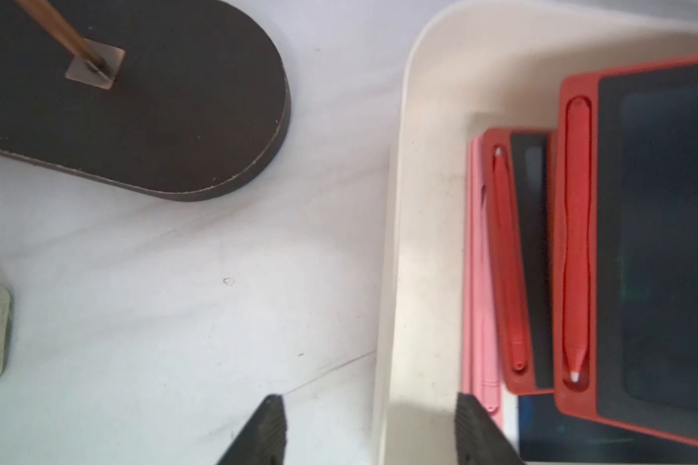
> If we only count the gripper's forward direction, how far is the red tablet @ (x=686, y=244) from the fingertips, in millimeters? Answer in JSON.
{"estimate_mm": 48}
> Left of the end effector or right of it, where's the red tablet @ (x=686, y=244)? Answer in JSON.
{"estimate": "right"}
